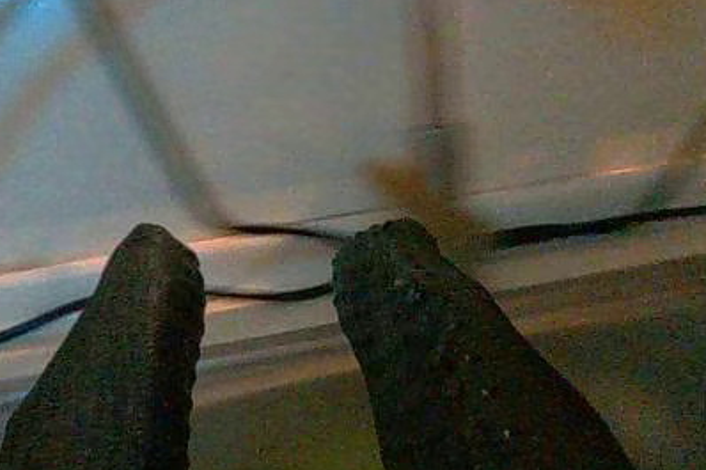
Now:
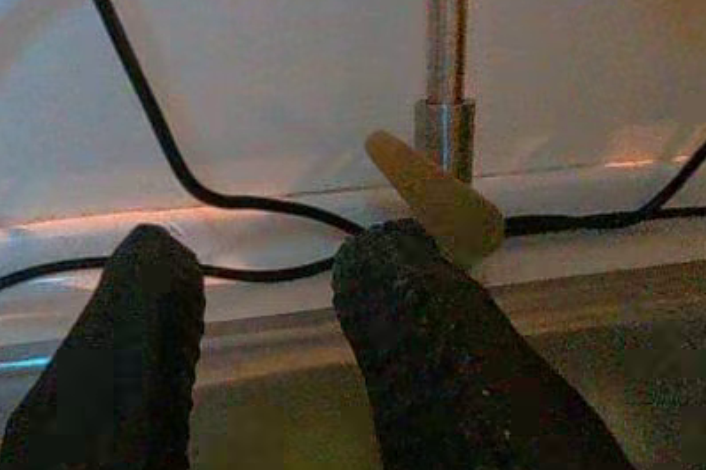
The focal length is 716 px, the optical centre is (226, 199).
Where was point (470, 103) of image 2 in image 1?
[460, 125]
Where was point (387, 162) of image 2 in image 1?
[388, 184]
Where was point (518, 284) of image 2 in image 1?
[517, 288]
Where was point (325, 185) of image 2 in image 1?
[334, 210]
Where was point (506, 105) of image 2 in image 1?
[497, 123]
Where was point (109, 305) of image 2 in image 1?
on the gripper
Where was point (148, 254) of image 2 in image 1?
on the gripper
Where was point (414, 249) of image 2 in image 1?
on the gripper
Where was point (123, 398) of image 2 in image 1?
on the gripper
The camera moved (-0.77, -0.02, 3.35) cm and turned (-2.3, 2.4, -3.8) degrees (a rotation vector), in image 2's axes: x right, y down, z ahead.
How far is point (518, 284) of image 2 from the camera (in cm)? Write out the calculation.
Same point in image 1: (517, 288)
Lens distortion: small
Corrected for the turn = (517, 288) rotated by (2.3, -2.4, 3.8) degrees = (476, 275)
Disparity in x = 476 - 518 = -42 px
Pixels from centre = 476 - 226 = 250 px
Depth = (focal length * move right - pixels from centre * move ahead) / disparity = (716 * (-0.77) - 250 * 3.35) / (-42) = (-551.32 - 837.5) / (-42) = -1388.82 / (-42) = 33.1 cm
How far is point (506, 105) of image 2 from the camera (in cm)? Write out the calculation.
Same point in image 1: (497, 123)
Lens distortion: small
Corrected for the turn = (497, 123) rotated by (2.3, -2.4, 3.8) degrees = (470, 112)
Disparity in x = 470 - 506 = -36 px
Pixels from centre = 470 - 226 = 244 px
Depth = (focal length * move right - pixels from centre * move ahead) / disparity = (716 * (-0.77) - 244 * 3.35) / (-36) = (-551.32 - 817.4) / (-36) = -1368.72 / (-36) = 38.0 cm
